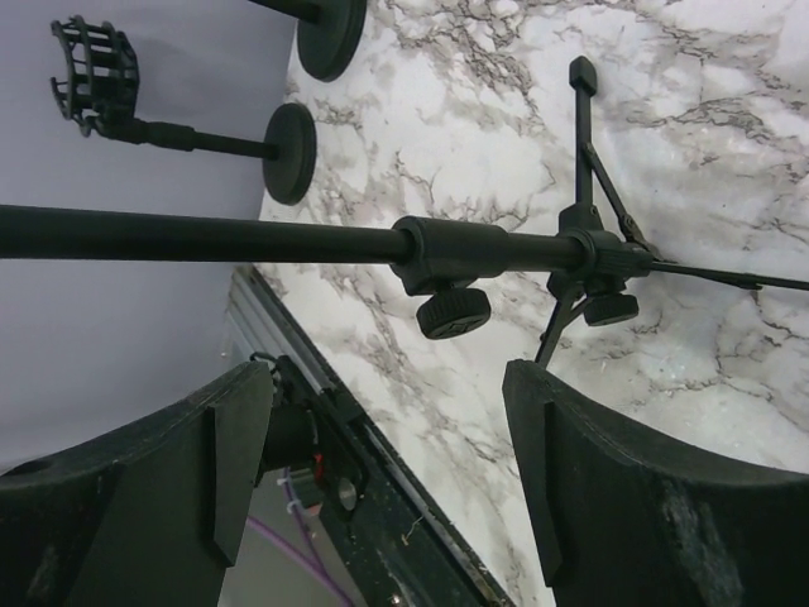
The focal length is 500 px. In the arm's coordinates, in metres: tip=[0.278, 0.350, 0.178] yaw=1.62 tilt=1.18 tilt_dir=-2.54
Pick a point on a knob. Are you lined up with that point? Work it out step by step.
Knob: at (453, 312)
Where the gripper would land, going straight down: (648, 349)
Offset right in the image ≈ 0.007 m, after correcting for the viewing angle (in raw pixels, the point is left of the landing spot)
Offset up in the image ≈ 0.017 m
Image right, in the arm's axes = (cos(yaw), sin(yaw)) = (cos(1.62), sin(1.62)) = (-0.049, 0.999)
Image up, in the arm's axes = (-sin(yaw), cos(yaw)) = (-0.999, -0.049)
Move = offset right × image right + offset up × image up = 0.007 × (-0.049, 0.999) + 0.017 × (-0.999, -0.049) = (-0.017, 0.006) m
Goal = tip + move = (0.278, 0.350) + (-0.017, 0.006) = (0.261, 0.356) m
Distance to move = √((-0.017)² + 0.006²) = 0.018 m
Lined up (within 0.02 m)? 0.018 < 0.02, so yes
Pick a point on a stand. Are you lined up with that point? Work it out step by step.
Stand: at (330, 24)
Where the gripper would land, going straight down: (648, 349)
Offset right in the image ≈ -0.266 m
Offset up in the image ≈ 0.288 m
Image right, in the arm's axes = (cos(yaw), sin(yaw)) = (cos(1.62), sin(1.62)) = (-0.049, 0.999)
Image up, in the arm's axes = (-sin(yaw), cos(yaw)) = (-0.999, -0.049)
Move = offset right × image right + offset up × image up = -0.266 × (-0.049, 0.999) + 0.288 × (-0.999, -0.049) = (-0.275, -0.280) m
Goal = tip + move = (0.278, 0.350) + (-0.275, -0.280) = (0.003, 0.070) m
Distance to move = √((-0.275)² + (-0.280)²) = 0.392 m
Lined up (within 0.02 m)? 0.392 ≥ 0.02, so no
